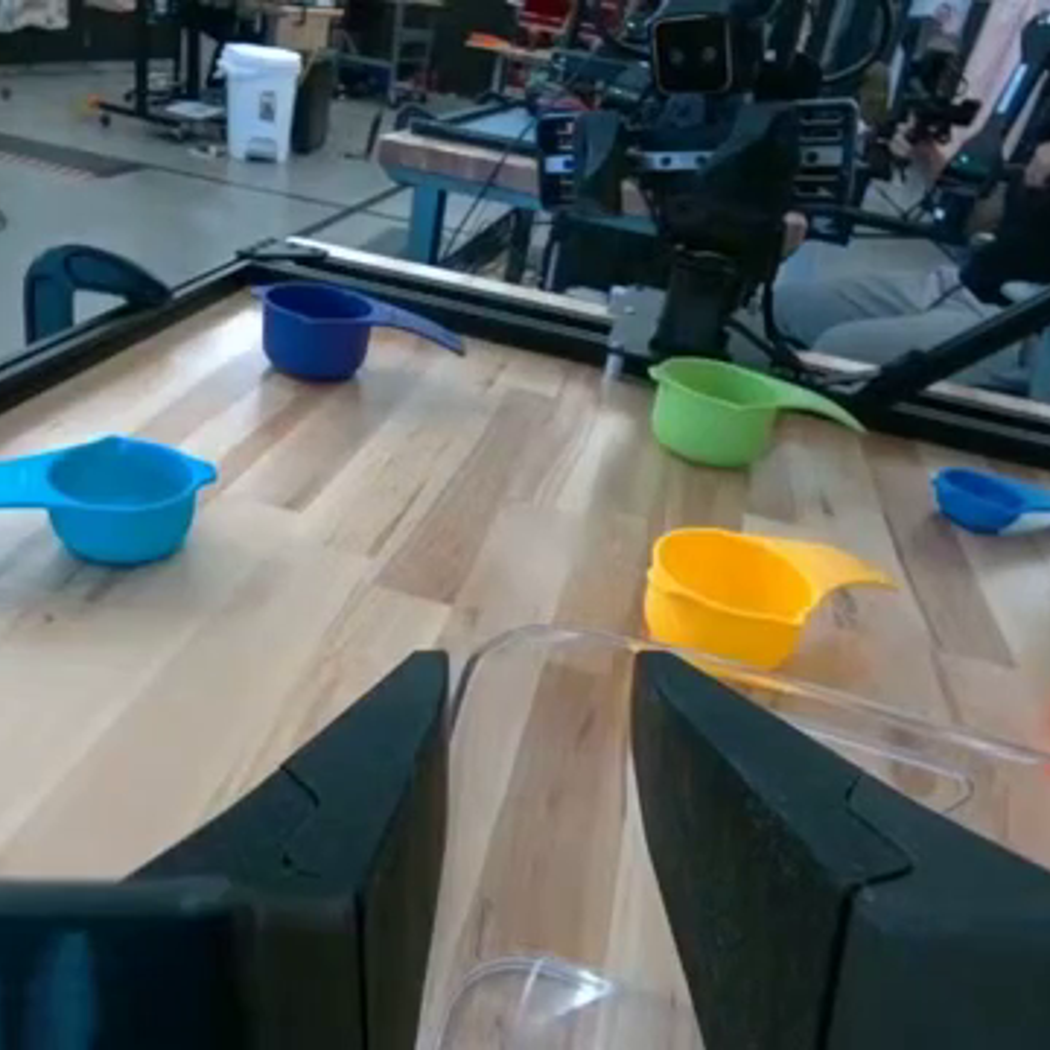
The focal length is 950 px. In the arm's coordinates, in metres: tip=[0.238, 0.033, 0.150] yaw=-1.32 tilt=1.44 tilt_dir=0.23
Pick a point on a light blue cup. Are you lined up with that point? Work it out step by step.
Light blue cup: pixel (115, 485)
Spot straight below the gripper: below the picture
Error right in the picture ≈ -0.153 m
Error up in the picture ≈ 0.300 m
Picture right, in the arm's axes = (cos(yaw), sin(yaw)) = (cos(-1.32), sin(-1.32)) = (0.248, -0.969)
Picture up, in the arm's axes = (-sin(yaw), cos(yaw)) = (0.969, 0.248)
Move = error right × picture right + error up × picture up = -0.153 × (0.248, -0.969) + 0.300 × (0.969, 0.248) = (0.253, 0.223) m
Target = tip + move = (0.238, 0.033) + (0.253, 0.223) = (0.491, 0.256) m
Length of the move = √(0.253² + 0.223²) = 0.337 m
Lined up (within 0.02 m)? 0.337 ≥ 0.02, so no
